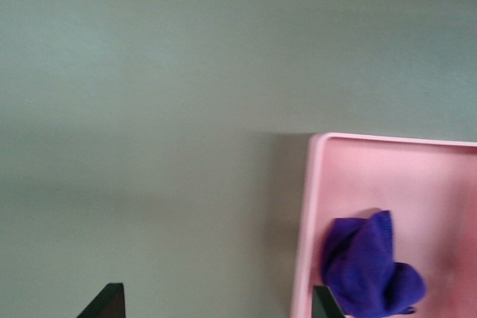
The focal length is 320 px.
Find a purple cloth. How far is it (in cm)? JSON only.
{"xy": [372, 286], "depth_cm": 36.4}
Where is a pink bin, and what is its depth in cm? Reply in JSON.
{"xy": [442, 189], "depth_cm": 42.7}
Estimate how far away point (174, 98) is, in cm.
41.4
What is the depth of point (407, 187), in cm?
42.8
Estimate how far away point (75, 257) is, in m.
0.47
